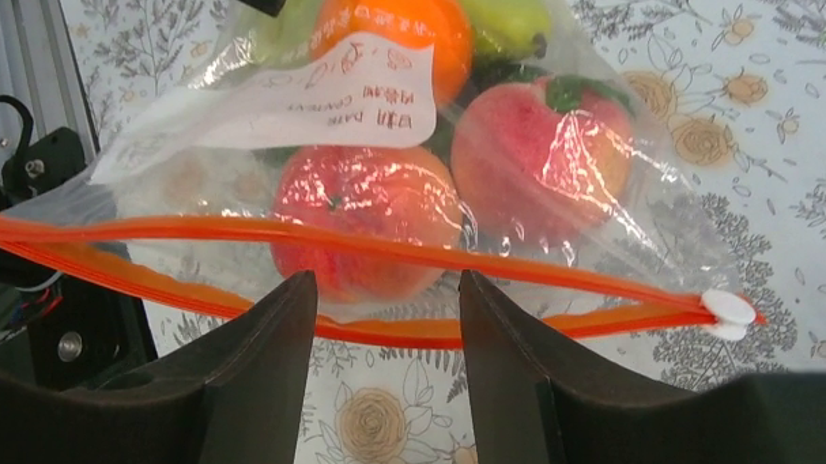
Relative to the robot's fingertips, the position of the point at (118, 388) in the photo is lower.
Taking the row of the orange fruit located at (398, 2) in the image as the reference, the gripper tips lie below it.
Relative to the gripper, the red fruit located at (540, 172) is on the right.
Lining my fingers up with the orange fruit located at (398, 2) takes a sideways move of 0.4 cm right.
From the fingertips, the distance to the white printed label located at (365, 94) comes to 7.3 cm.
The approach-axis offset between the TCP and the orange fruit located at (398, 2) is 11.7 cm.
